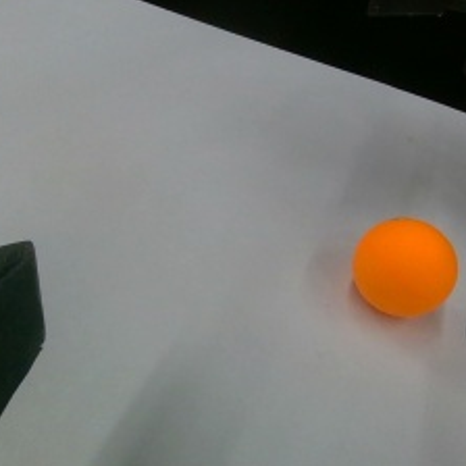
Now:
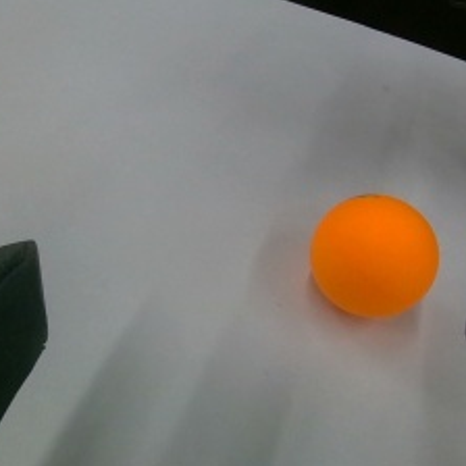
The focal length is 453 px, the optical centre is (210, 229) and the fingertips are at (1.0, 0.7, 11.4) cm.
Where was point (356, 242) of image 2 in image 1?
[391, 252]
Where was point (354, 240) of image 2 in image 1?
[389, 251]
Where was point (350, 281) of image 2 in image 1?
[386, 284]
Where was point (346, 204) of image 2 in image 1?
[381, 225]
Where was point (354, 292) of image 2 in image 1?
[390, 293]
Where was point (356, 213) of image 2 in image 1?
[390, 231]
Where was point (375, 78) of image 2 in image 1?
[400, 130]
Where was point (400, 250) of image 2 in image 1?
[426, 261]
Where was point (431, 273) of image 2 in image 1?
[452, 280]
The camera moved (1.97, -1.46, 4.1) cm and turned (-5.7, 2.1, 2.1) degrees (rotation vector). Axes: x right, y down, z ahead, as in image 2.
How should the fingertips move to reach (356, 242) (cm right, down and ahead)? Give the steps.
Match in image 1: (391, 252)
Lens distortion: small
Without the rotation = (391, 252) rotated by (5.7, -2.1, -2.1) degrees = (372, 201)
Shift in y = 201 - 242 = -41 px
Pixels from centre = 201 - 229 = -28 px
Depth = (focal length · move down - pixels from centre · move ahead) / shift = (453 · (-1.46) - (-28) · 4.1) / (-41) = (-661.38 - (-114.8)) / (-41) = -546.58 / (-41) = 13.3 cm
Right of the camera = (x - centre x) · depth / focal length = (356 - 210) · 13.3 / 453 = 4.3 cm
Down from the camera = (y - centre y) · depth / focal length = (242 - 229) · 13.3 / 453 = 0.4 cm
Offset = (right, down, depth) - fingertips = (4.3, 0.4, 13.3) - (1.0, 0.7, 11.4) = (3.3, -0.3, 1.9) cm
Between the fingers? no
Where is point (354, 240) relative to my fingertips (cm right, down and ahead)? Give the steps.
Match in image 1: (389, 251)
Lens distortion: small
Without the rotation = (389, 251) rotated by (5.7, -2.1, -2.1) degrees = (370, 200)
Shift in y = 200 - 240 = -40 px
Pixels from centre = 200 - 229 = -29 px
Depth = (focal length · move down - pixels from centre · move ahead) / shift = (453 · (-1.46) - (-29) · 4.1) / (-40) = (-661.38 - (-118.9)) / (-40) = -542.48 / (-40) = 13.6 cm
Right of the camera = (x - centre x) · depth / focal length = (354 - 210) · 13.6 / 453 = 4.3 cm
Down from the camera = (y - centre y) · depth / focal length = (240 - 229) · 13.6 / 453 = 0.3 cm
Offset = (right, down, depth) - fingertips = (4.3, 0.3, 13.6) - (1.0, 0.7, 11.4) = (3.3, -0.4, 2.2) cm
Between the fingers? no
